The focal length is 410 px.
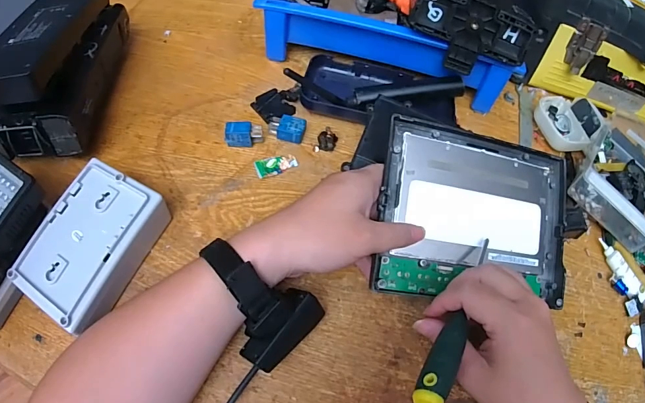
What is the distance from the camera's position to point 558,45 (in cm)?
42.1

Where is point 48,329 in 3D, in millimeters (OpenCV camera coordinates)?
(-243, 114, 288)

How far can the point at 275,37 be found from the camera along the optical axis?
1.421 ft

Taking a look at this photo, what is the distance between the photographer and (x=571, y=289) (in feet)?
1.15

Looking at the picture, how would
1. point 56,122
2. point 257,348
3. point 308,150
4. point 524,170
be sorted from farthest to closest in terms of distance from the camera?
point 308,150 > point 524,170 > point 56,122 > point 257,348

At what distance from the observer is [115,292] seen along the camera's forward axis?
0.985ft

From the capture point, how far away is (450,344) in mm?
243

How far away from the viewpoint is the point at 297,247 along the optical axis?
0.28 m

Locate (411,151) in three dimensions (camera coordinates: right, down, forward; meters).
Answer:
(0.076, -0.043, 0.343)

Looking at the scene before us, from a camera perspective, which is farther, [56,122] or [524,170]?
[524,170]

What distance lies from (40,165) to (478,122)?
0.50 metres

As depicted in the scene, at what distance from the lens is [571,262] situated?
367 mm

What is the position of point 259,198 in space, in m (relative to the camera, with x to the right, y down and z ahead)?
(-0.059, -0.003, 0.376)

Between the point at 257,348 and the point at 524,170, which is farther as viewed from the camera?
the point at 524,170

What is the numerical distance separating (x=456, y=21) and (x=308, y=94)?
0.567 feet

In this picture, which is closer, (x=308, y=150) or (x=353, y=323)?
(x=353, y=323)

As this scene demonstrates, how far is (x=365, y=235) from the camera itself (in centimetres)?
29.3

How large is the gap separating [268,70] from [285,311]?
0.971 ft

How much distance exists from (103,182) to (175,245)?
0.280ft

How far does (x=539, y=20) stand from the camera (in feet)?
1.34

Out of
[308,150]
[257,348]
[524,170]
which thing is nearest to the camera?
[257,348]

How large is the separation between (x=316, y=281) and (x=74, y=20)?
349 mm

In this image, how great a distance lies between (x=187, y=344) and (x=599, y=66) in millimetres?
563
